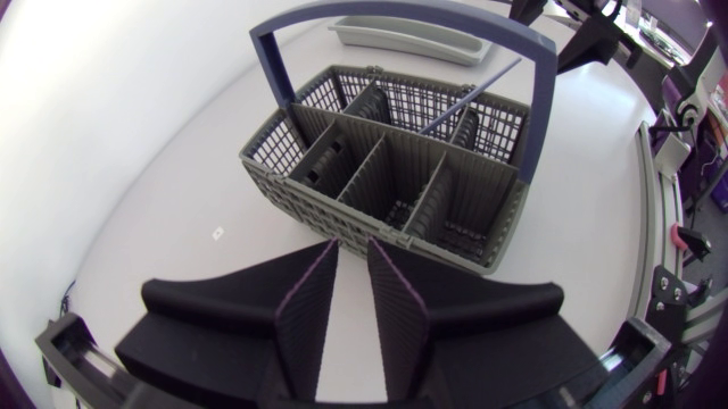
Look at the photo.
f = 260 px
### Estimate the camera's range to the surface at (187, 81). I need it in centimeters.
50.2cm

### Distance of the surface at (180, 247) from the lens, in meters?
0.324m

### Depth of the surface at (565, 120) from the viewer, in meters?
0.291m

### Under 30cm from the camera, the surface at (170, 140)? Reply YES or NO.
NO

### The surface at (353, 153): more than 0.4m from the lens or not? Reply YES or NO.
NO

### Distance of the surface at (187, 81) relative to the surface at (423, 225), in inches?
25.0in

